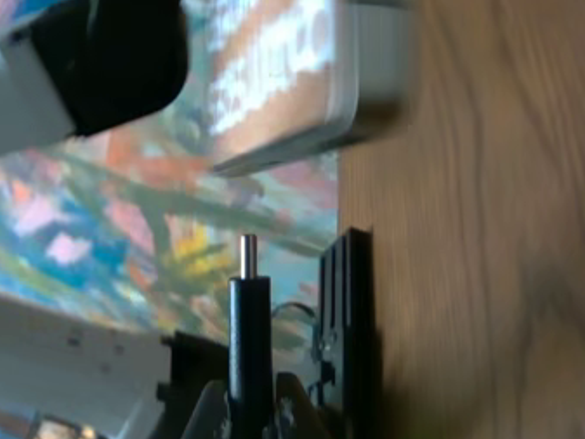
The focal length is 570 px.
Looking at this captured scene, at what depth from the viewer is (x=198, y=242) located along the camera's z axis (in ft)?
3.999

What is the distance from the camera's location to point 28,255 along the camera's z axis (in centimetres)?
133.1

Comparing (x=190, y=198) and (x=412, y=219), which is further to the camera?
(x=190, y=198)

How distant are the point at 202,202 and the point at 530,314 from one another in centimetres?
84.6

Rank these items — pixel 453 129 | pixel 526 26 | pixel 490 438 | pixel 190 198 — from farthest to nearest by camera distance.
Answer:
pixel 190 198 → pixel 453 129 → pixel 526 26 → pixel 490 438

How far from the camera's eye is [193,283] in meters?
1.351

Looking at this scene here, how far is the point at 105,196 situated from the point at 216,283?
0.354 metres

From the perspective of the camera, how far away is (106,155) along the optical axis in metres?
1.033

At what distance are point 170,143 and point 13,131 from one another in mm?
757

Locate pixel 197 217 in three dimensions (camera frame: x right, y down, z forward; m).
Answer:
(-0.200, -0.004, 1.155)

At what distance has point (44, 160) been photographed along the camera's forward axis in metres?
1.060

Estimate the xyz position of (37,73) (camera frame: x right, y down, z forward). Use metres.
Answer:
(-0.113, -0.065, 0.238)

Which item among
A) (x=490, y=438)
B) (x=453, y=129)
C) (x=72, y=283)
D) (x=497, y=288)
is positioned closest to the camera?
(x=490, y=438)

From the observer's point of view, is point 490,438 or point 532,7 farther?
point 532,7

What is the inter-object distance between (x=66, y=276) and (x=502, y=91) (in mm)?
1222

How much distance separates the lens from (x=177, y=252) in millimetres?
1254

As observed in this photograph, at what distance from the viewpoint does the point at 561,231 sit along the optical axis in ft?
1.095

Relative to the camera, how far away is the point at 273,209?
1.119 meters

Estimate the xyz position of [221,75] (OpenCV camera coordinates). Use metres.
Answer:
(-0.015, -0.030, 0.116)

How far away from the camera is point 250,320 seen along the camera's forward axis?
0.296ft

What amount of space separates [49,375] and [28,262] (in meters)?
1.149

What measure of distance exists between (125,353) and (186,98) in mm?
626

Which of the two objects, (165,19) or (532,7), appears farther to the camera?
(532,7)
